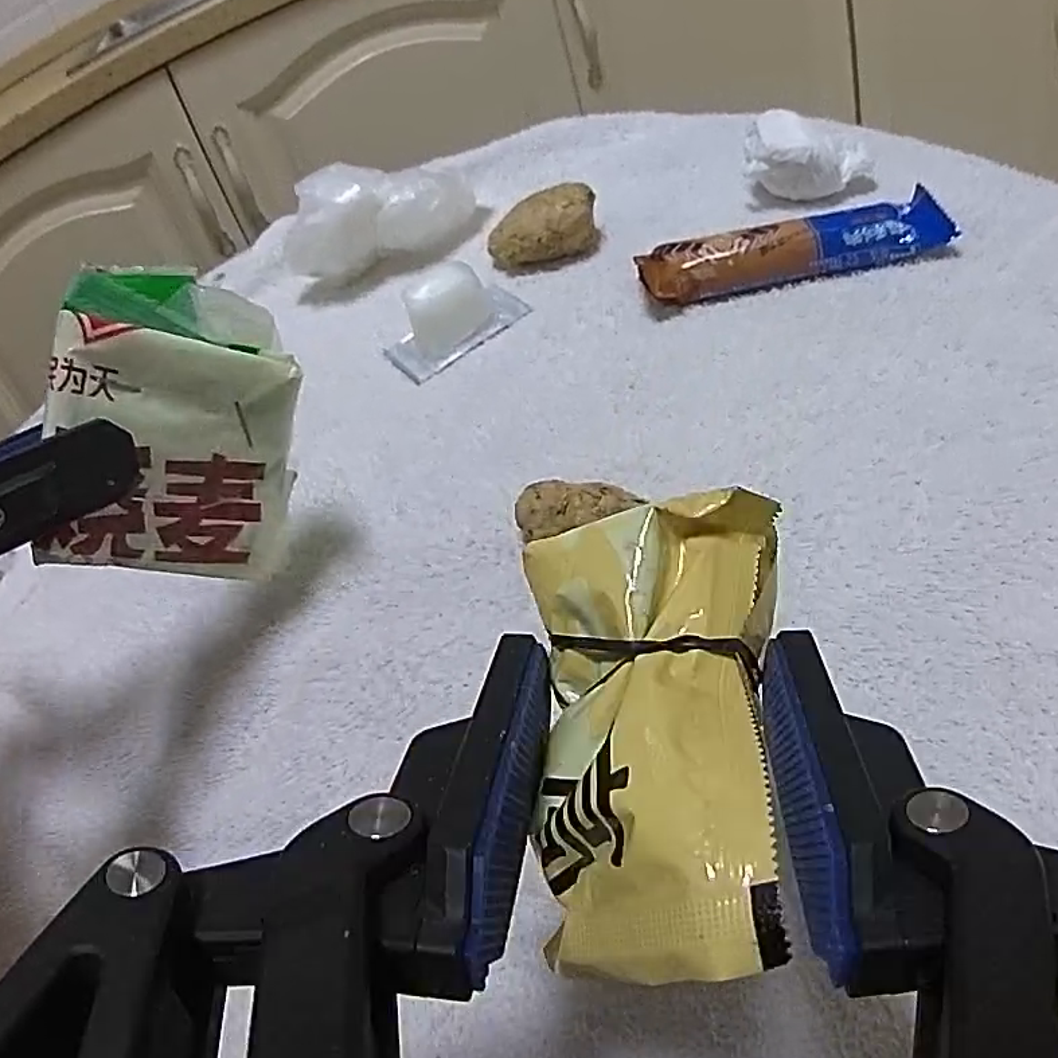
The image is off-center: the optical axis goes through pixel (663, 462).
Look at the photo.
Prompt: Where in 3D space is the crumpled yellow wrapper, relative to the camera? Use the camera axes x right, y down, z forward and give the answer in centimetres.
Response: (0.0, 4.2, 10.0)

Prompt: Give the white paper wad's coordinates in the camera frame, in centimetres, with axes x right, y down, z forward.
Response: (5.7, -11.3, 30.4)

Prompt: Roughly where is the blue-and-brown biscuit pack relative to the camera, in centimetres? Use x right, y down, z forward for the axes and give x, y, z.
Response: (5.1, -6.5, 27.7)

